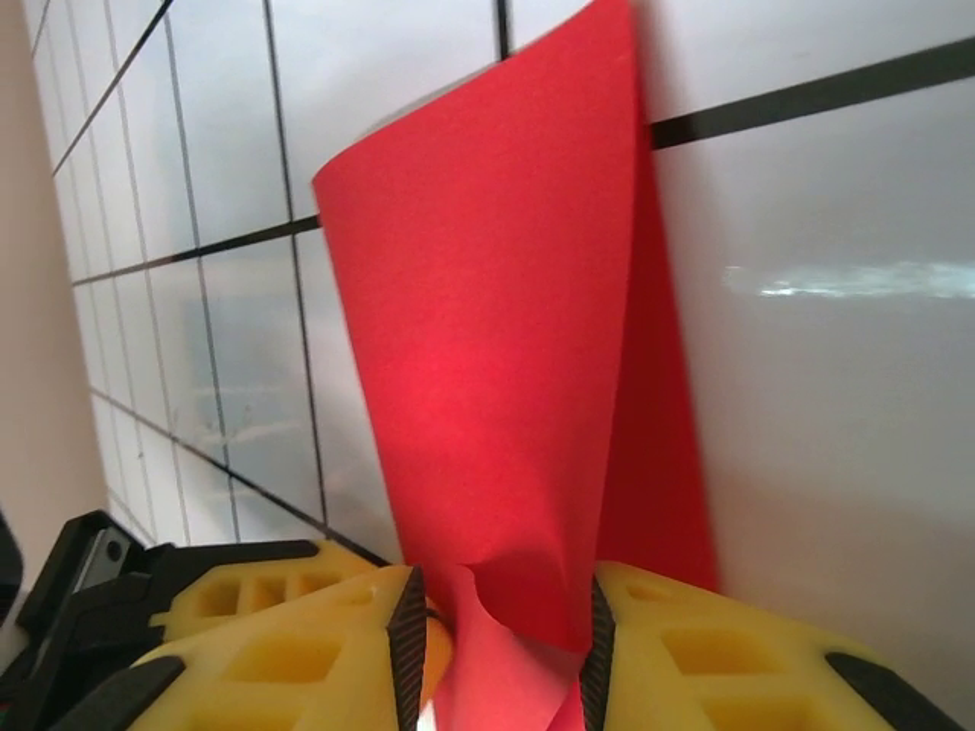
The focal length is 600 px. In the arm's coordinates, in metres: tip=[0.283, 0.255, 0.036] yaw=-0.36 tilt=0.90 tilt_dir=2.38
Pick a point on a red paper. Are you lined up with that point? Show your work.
Red paper: pixel (492, 221)
Going straight down, the gripper lands at: (595, 550)
Gap right in the image ≈ -0.023 m
Gap up in the image ≈ 0.060 m
Image right, in the arm's axes = (cos(yaw), sin(yaw)) = (cos(-0.36), sin(-0.36)) = (0.936, -0.352)
Image up, in the arm's axes = (-sin(yaw), cos(yaw)) = (0.352, 0.936)
Move = gap right · image right + gap up · image up = -0.023 · (0.936, -0.352) + 0.060 · (0.352, 0.936) = (0.000, 0.064) m
Target = tip + move = (0.283, 0.255) + (0.000, 0.064) = (0.283, 0.319) m
Length of the move = √(0.000² + 0.064²) = 0.064 m
Lined up (within 0.02 m)? 0.064 ≥ 0.02, so no
